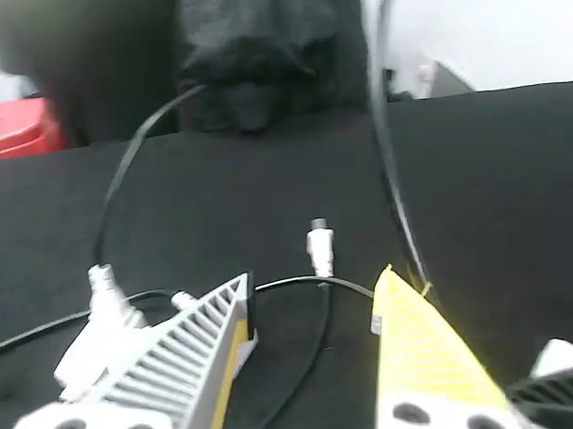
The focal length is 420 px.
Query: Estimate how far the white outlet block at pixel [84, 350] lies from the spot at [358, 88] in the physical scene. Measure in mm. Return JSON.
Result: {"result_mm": 383}
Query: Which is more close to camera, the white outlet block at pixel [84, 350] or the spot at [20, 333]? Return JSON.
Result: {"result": "white outlet block at pixel [84, 350]"}
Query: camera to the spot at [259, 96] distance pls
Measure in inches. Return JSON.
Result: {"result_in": 16.7}
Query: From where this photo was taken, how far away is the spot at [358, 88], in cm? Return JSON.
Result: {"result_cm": 48.1}
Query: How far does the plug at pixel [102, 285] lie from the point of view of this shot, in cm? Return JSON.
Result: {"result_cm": 24.0}
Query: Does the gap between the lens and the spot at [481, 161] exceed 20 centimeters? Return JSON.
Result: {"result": true}
